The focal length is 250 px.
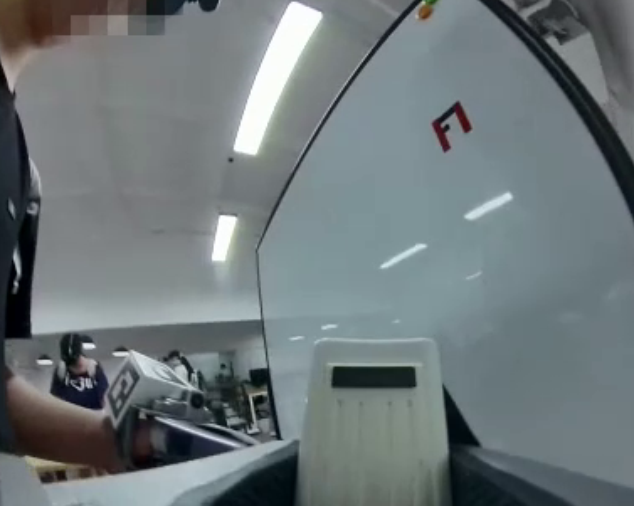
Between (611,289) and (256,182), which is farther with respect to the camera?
(256,182)

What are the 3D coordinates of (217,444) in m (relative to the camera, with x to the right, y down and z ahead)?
(-0.089, 0.147, 0.167)

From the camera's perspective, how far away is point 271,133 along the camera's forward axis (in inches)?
125.61

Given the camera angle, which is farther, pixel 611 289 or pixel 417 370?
pixel 611 289

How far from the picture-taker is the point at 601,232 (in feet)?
0.442

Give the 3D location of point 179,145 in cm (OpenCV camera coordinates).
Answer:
(-173.8, -138.5, 315.2)

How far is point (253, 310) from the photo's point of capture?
4819mm

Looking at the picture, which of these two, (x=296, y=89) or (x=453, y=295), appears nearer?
(x=453, y=295)

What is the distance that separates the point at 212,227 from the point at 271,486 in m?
4.906

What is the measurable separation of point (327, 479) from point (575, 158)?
303 mm

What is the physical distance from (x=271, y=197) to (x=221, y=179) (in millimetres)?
807

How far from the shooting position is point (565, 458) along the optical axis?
10.9 cm

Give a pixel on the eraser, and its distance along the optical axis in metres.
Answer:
(372,505), 0.051 metres

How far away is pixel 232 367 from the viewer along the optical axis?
4915 millimetres

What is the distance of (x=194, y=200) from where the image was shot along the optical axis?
13.145 feet

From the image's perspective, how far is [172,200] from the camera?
3.916 meters

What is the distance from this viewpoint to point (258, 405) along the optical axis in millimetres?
4611

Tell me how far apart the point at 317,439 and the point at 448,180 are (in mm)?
326
